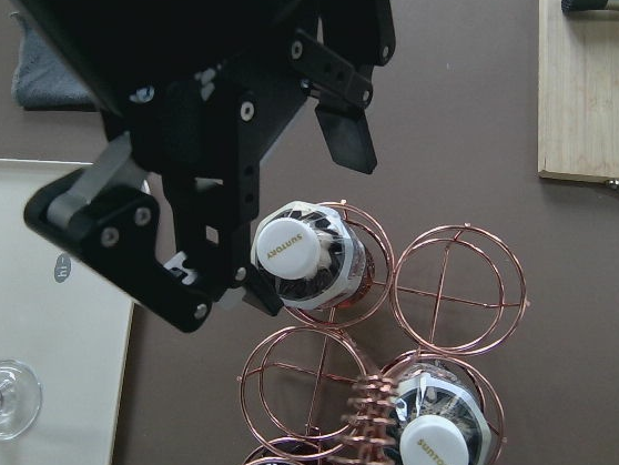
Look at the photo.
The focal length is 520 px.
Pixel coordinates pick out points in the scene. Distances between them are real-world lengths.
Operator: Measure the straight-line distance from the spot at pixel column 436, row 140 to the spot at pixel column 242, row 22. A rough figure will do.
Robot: Best guess: 40 cm.
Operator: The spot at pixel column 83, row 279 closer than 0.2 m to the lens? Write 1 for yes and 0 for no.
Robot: 0
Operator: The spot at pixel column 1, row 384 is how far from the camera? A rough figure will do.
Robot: Roughly 47 cm.
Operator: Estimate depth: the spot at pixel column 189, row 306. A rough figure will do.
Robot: Depth: 18 cm.
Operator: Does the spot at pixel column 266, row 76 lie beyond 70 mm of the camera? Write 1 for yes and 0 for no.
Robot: 1
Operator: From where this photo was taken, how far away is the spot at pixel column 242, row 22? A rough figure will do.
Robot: I'd say 13 cm.
